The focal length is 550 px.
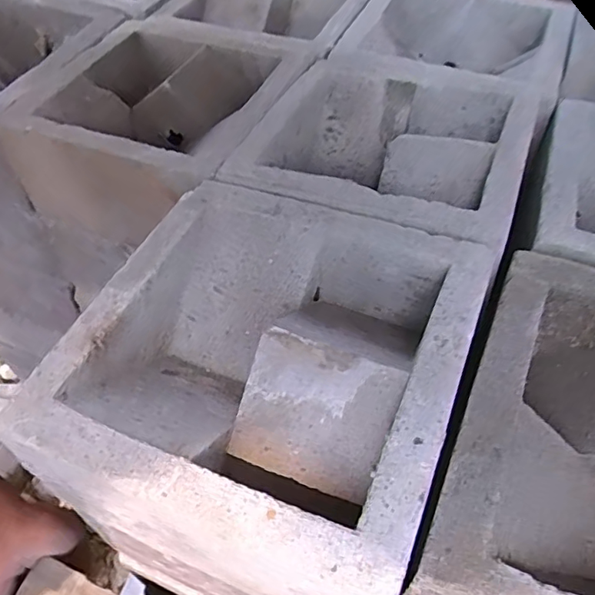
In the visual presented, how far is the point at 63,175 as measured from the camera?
44.9cm

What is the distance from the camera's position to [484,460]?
24.8 centimetres

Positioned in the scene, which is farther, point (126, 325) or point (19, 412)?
point (126, 325)

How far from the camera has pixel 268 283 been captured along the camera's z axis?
341 mm

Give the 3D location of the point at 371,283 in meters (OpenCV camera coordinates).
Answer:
(0.047, -0.009, 0.348)

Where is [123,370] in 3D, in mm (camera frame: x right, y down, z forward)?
(-100, 42, 313)

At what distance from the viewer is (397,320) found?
14.17 inches

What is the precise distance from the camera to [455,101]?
470 mm

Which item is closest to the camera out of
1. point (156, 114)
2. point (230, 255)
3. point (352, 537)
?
point (352, 537)

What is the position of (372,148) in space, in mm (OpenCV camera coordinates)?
(64, -127, 468)

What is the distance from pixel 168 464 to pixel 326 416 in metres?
0.08

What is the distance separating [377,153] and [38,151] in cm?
27.7

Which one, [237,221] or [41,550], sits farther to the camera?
[41,550]

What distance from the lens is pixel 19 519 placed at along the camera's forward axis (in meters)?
0.38

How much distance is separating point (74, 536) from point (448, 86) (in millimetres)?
478

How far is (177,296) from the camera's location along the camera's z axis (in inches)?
13.82

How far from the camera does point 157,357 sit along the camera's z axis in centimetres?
34.5

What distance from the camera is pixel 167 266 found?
1.071 ft

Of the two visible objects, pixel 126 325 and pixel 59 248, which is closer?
pixel 126 325

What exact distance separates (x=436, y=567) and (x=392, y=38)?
50.0 centimetres

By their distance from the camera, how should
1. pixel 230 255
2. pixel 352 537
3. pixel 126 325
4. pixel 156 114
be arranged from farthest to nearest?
pixel 156 114
pixel 230 255
pixel 126 325
pixel 352 537

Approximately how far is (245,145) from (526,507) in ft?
0.97

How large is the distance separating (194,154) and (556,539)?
0.33m
